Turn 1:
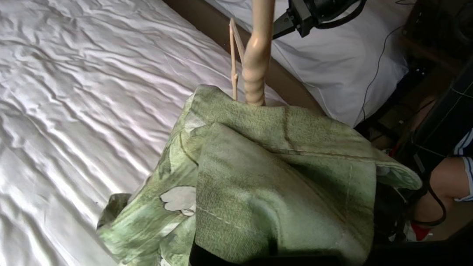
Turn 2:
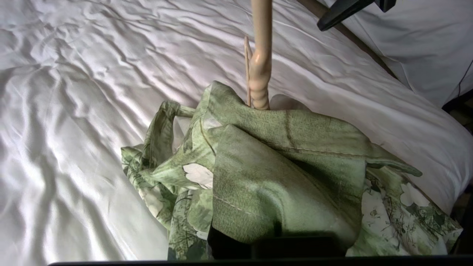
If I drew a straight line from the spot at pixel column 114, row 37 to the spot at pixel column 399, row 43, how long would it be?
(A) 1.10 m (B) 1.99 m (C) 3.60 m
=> A
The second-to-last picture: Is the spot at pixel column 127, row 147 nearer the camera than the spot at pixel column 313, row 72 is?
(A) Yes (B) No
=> A
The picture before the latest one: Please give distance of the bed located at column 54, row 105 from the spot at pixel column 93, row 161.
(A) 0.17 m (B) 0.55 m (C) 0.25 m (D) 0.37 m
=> A
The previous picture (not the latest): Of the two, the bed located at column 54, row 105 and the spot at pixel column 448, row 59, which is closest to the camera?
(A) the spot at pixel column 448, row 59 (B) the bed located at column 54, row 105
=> B
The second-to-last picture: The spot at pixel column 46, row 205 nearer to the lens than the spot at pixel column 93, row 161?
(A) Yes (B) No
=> A
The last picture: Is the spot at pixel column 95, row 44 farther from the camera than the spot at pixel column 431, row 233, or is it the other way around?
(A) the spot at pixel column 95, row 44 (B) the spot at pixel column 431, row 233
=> A
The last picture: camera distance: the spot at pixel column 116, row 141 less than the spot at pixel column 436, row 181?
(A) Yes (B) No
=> A
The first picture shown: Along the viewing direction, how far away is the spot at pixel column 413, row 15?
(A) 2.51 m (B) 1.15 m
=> B
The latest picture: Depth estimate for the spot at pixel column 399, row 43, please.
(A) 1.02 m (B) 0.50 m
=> A
